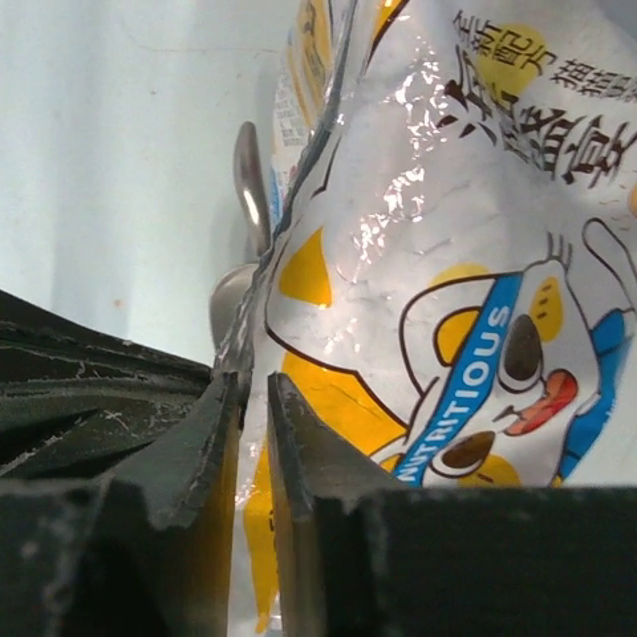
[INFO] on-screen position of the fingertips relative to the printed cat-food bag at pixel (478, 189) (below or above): below
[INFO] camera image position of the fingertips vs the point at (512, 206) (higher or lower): lower
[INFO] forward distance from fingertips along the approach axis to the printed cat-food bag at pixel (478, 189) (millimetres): 46
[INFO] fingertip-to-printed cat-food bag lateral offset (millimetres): right 62
